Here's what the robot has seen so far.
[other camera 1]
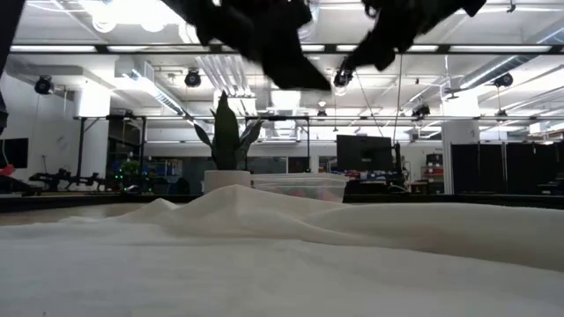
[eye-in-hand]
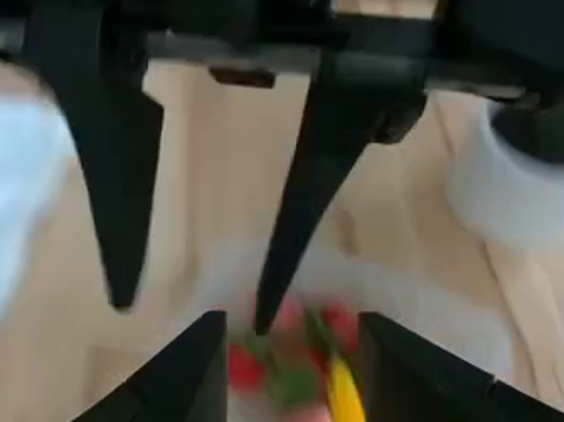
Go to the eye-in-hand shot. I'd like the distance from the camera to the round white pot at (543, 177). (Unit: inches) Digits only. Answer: 14.6
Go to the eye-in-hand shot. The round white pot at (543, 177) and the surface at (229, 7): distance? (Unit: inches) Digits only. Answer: 11.5
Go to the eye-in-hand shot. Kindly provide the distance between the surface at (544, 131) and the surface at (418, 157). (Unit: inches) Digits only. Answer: 3.9
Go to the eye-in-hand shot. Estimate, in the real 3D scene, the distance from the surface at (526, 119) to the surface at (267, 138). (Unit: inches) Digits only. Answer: 7.6
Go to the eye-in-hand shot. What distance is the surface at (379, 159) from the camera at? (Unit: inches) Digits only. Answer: 18.0
